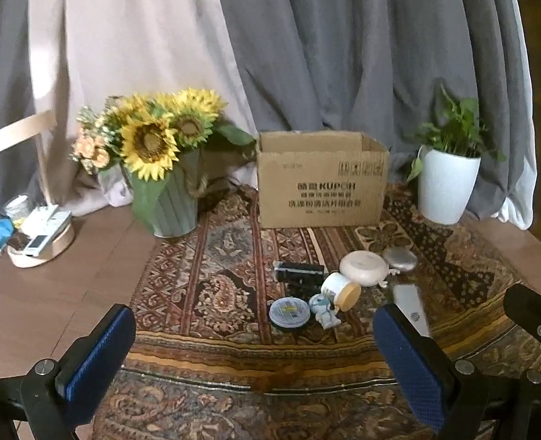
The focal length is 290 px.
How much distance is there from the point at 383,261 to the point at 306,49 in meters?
0.425

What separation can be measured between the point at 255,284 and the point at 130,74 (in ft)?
1.570

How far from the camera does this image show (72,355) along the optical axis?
66 mm

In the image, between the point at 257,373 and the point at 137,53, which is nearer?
the point at 257,373

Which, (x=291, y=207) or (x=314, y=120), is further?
(x=314, y=120)

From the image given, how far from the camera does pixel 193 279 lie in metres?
0.420

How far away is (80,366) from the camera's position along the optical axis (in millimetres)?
63

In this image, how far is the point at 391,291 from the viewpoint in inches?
15.05

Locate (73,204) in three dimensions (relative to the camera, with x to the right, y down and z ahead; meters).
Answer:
(-0.509, -0.041, 0.625)

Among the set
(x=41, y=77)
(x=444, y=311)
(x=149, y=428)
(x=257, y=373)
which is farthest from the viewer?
(x=41, y=77)

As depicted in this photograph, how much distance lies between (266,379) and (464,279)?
0.344 m

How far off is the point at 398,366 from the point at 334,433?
19.9 centimetres

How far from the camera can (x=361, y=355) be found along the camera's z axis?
0.292m

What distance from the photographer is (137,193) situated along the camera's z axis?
41.0 centimetres

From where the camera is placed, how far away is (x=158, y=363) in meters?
0.288

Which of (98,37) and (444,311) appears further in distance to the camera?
(98,37)

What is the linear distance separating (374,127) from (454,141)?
6.91 inches

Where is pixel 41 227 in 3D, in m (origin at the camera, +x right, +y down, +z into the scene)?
(-0.488, 0.013, 0.477)

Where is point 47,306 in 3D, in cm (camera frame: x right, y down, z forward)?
(-35.9, 14.1, 35.2)

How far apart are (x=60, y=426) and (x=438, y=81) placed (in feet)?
2.293

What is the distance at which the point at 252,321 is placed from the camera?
1.141 ft

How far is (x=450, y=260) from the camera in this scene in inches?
16.97

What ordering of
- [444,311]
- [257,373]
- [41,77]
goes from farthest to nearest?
[41,77], [444,311], [257,373]
